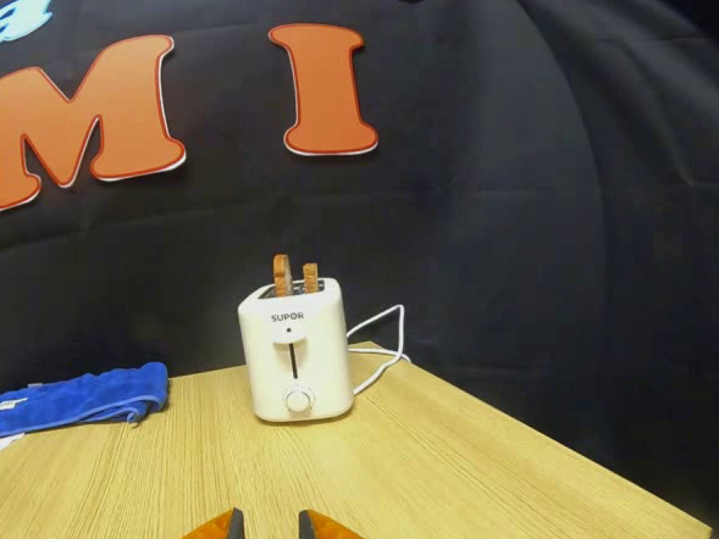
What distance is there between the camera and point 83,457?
0.315 m

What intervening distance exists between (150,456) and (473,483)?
13.13 inches

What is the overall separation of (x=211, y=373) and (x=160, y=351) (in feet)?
0.331

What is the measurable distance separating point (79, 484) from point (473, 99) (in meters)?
0.861

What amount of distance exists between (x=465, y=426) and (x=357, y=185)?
0.462 meters

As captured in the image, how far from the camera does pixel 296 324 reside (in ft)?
1.327

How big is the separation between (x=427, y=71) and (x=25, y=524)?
95.3 cm

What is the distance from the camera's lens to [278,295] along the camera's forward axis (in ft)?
1.616

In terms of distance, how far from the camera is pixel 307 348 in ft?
1.335

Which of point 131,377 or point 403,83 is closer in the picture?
point 131,377

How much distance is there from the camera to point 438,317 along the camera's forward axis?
72.1cm

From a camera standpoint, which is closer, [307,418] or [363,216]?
[307,418]

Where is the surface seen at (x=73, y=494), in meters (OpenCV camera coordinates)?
(-0.268, 0.240, 0.241)

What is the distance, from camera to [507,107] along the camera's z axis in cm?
59.9

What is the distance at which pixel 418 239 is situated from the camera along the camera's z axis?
0.708m

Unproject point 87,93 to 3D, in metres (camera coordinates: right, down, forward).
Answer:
(-0.416, -0.374, 0.485)

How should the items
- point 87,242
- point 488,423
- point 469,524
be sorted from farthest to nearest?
point 87,242, point 488,423, point 469,524

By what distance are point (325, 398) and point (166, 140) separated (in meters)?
0.503

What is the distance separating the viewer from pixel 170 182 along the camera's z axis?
22.03 inches

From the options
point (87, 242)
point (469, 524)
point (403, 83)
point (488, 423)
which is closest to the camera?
point (469, 524)

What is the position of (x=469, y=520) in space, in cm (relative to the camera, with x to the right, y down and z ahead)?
(9.2, 19.0, 21.8)

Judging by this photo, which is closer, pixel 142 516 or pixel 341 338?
pixel 142 516

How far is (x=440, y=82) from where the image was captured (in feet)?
2.216
